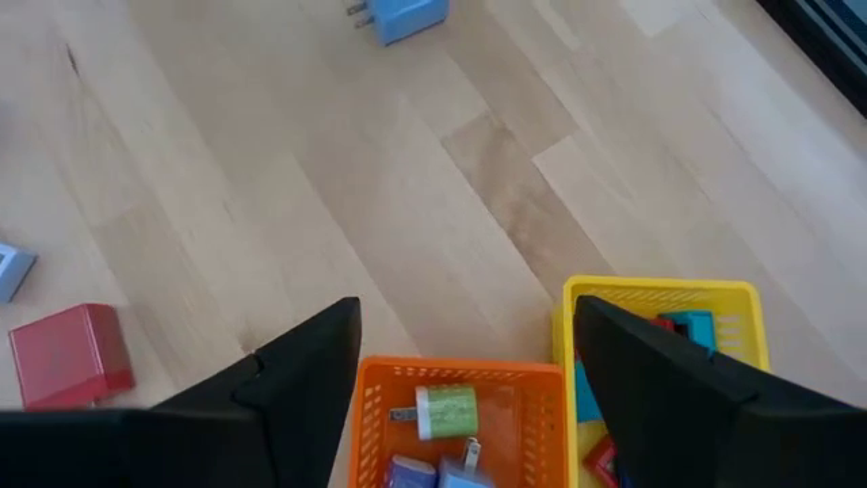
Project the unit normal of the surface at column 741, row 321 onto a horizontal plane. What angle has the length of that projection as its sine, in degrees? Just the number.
75
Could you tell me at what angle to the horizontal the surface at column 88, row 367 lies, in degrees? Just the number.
4
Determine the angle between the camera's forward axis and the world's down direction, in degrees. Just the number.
12
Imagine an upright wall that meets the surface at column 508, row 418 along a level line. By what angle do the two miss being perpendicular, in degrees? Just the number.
1
